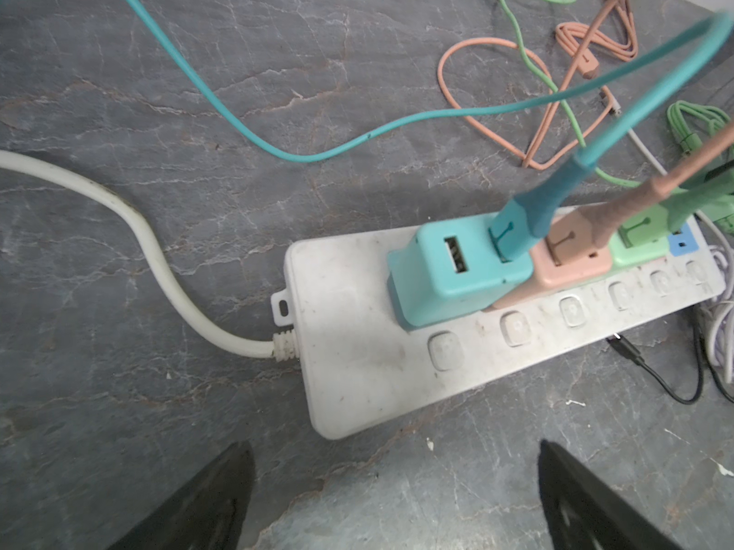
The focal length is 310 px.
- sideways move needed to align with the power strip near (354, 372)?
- left by 1.7 centimeters
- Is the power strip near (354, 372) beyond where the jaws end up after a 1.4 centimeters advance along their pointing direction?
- yes
